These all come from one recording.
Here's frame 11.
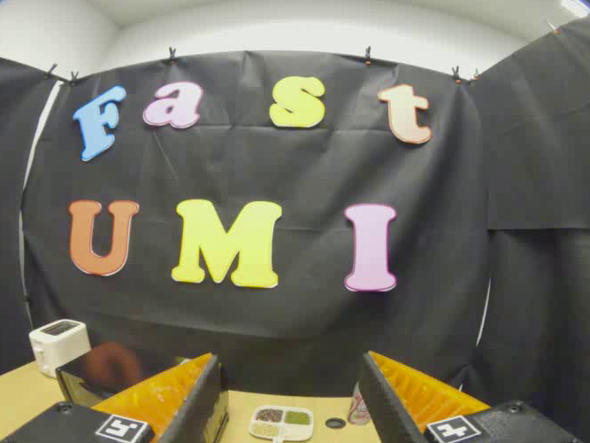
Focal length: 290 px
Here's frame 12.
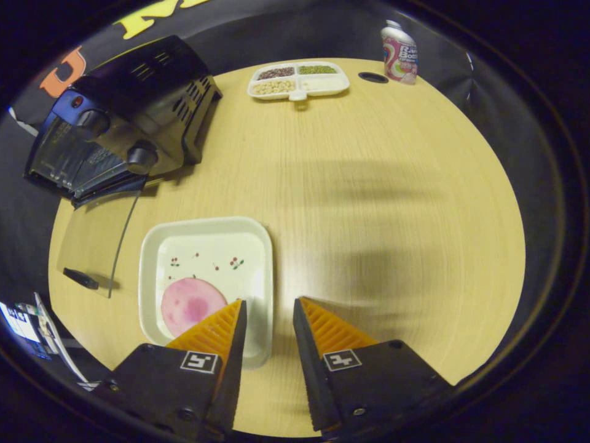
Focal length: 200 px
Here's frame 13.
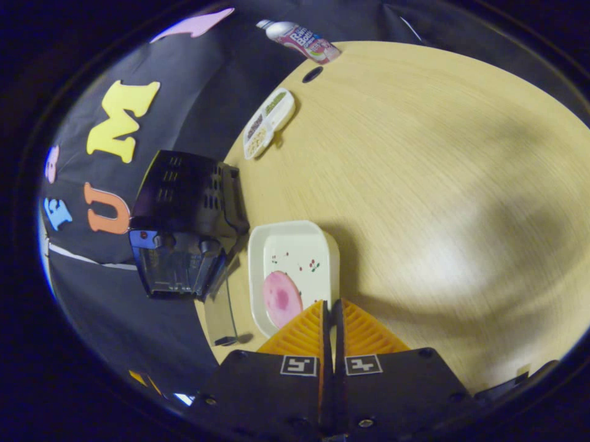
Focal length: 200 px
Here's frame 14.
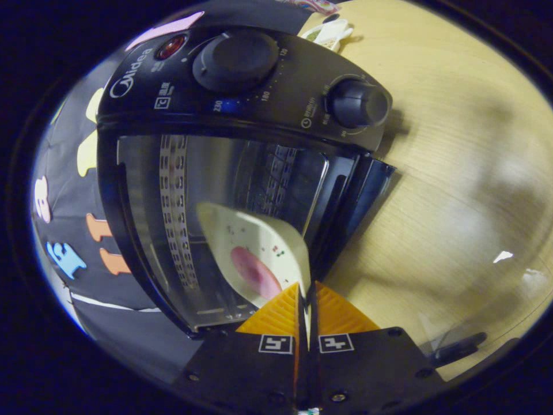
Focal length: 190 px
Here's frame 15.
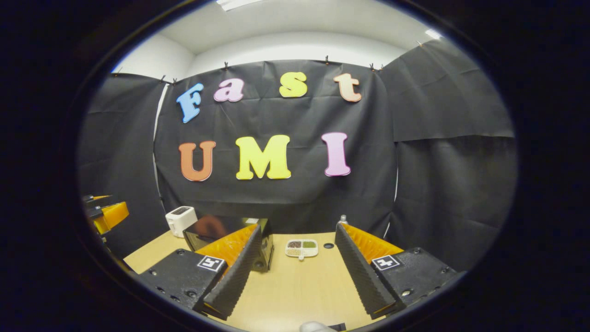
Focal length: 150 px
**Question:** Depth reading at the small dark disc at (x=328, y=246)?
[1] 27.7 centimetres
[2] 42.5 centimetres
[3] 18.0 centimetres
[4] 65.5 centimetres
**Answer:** 4

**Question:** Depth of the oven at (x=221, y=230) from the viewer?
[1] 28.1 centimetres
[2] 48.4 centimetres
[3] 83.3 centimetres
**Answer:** 2

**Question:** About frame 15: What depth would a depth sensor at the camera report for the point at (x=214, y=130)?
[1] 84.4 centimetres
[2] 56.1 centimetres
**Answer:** 1

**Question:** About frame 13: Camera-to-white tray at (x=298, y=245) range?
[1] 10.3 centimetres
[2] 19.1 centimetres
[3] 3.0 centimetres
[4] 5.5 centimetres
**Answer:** 2

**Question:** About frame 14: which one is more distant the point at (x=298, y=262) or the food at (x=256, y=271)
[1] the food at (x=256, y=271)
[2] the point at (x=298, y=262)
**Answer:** 1

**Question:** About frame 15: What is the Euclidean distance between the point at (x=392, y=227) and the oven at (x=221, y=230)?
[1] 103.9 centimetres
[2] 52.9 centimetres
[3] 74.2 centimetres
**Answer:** 1

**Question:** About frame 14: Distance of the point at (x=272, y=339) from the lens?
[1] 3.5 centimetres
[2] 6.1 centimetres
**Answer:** 2

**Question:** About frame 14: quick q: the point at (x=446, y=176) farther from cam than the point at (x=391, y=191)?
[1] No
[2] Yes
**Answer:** 1

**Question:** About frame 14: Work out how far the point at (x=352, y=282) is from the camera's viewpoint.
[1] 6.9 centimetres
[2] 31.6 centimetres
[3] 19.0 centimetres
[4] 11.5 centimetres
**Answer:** 3

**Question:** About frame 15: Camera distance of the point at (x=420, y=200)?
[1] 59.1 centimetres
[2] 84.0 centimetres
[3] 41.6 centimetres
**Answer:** 1

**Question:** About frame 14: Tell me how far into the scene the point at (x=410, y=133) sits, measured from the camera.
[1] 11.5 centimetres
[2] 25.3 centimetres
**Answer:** 1

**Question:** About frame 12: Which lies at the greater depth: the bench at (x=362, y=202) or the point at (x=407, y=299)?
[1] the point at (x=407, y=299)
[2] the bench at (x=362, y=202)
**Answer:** 2

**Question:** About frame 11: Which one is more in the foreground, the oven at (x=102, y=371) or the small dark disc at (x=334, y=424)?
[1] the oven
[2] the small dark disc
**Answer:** 1

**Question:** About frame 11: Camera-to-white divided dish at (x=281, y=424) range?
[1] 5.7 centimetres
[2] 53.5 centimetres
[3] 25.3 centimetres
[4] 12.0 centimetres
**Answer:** 2

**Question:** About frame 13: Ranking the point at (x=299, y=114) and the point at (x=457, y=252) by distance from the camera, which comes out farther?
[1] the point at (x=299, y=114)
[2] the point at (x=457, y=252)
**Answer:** 1

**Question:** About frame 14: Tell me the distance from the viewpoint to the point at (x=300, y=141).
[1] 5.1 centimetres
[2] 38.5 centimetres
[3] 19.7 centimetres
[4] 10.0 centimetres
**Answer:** 4

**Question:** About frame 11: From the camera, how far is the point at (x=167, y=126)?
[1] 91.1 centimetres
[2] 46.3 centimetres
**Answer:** 1

